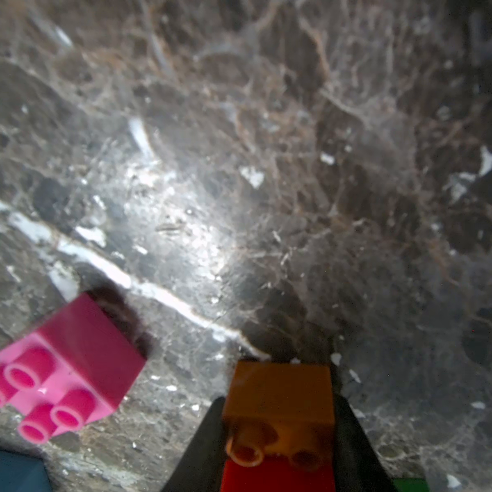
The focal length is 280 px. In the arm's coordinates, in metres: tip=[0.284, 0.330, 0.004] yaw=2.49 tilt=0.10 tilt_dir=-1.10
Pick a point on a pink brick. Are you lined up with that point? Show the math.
Pink brick: at (66, 373)
Going straight down, the gripper lands at: (275, 410)
Offset right in the image ≈ -0.058 m
Offset up in the image ≈ 0.024 m
Image right, in the arm's axes = (cos(yaw), sin(yaw)) = (cos(2.49), sin(2.49)) = (-0.795, 0.606)
Image up, in the arm's axes = (-sin(yaw), cos(yaw)) = (-0.606, -0.795)
Move = offset right · image right + offset up · image up = -0.058 · (-0.795, 0.606) + 0.024 · (-0.606, -0.795) = (0.032, -0.054) m
Target = tip + move = (0.284, 0.330) + (0.032, -0.054) = (0.316, 0.276) m
Length of the move = √(0.032² + (-0.054)²) = 0.063 m
Lined up (within 0.02 m)? 0.063 ≥ 0.02, so no
